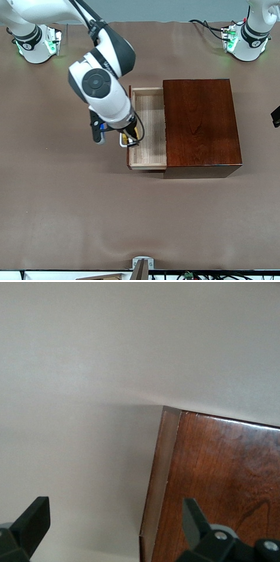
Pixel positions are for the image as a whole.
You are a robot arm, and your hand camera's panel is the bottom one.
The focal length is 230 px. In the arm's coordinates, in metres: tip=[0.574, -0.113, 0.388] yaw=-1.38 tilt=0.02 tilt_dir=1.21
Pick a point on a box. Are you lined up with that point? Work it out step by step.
Box: at (234, 486)
Spot straight below the gripper: (129, 437)
Error right in the picture ≈ 0.168 m
Error up in the picture ≈ -0.053 m
Picture right, in the arm's axes = (cos(yaw), sin(yaw)) = (cos(-1.38), sin(-1.38)) = (0.190, -0.982)
Picture up, in the arm's axes = (-sin(yaw), cos(yaw)) = (0.982, 0.190)
Move = error right × picture right + error up × picture up = 0.168 × (0.190, -0.982) + (-0.053) × (0.982, 0.190) = (-0.020, -0.175) m
New position = tip + move = (0.574, -0.113) + (-0.020, -0.175) = (0.554, -0.288) m
Distance to move = √((-0.020)² + (-0.175)²) = 0.176 m
Lined up (within 0.02 m)? 0.176 ≥ 0.02, so no
